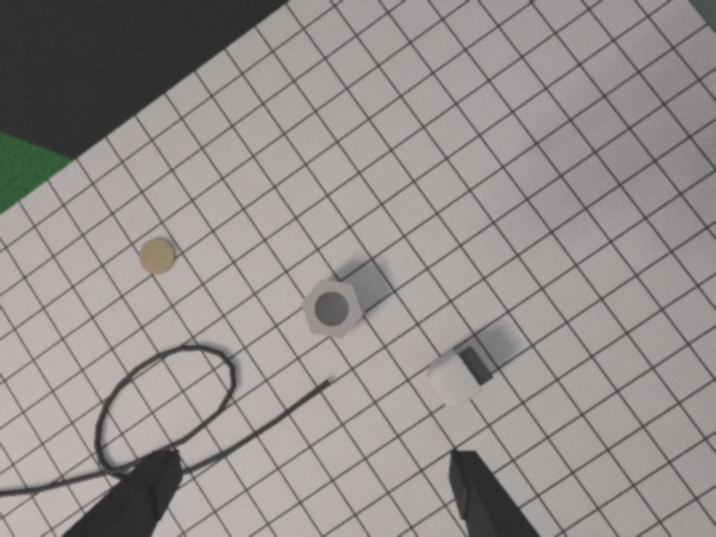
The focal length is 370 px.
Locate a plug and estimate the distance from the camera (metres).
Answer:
[459, 376], 0.206 metres

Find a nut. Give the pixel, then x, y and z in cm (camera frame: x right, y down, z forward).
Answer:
(315, 309), at (-2.5, 2.4, 21.9)

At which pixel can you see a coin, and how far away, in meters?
(157, 256), 0.239 meters

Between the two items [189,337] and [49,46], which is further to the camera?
[49,46]

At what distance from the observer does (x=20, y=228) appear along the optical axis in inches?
9.79

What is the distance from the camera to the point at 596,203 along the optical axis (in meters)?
0.22

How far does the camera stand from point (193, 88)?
0.24 meters

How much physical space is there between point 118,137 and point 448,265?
233 millimetres

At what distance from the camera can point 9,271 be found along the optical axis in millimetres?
248

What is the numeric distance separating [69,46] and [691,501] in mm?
825

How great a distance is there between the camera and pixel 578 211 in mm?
224

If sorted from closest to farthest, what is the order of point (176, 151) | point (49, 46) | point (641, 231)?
1. point (641, 231)
2. point (176, 151)
3. point (49, 46)

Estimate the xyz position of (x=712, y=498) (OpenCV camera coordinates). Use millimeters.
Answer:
(205, 133, 213)

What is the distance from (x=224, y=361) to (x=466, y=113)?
0.22 metres

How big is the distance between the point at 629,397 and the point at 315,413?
18.9 cm

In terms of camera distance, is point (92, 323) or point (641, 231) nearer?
point (641, 231)

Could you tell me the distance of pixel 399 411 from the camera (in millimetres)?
227

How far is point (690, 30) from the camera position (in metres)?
0.22

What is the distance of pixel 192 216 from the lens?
0.24 m

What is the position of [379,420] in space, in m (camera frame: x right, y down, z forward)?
(0.013, 0.094, 0.228)
